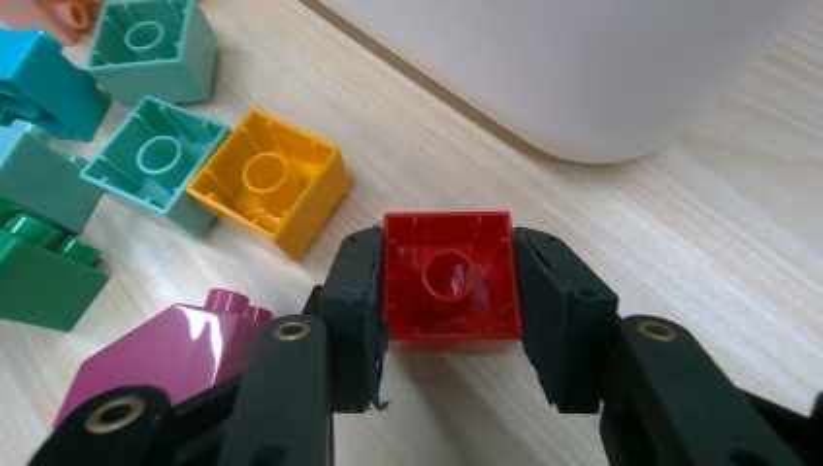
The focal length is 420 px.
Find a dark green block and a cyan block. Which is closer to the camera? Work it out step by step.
Dark green block: at (37, 278), depth ~ 10.9 cm
Cyan block: at (45, 82), depth ~ 13.4 cm
Compare the depths: 10.9 < 13.4
Answer: dark green block
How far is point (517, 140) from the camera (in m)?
0.143
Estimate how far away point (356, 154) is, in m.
0.144
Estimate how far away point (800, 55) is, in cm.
15.2
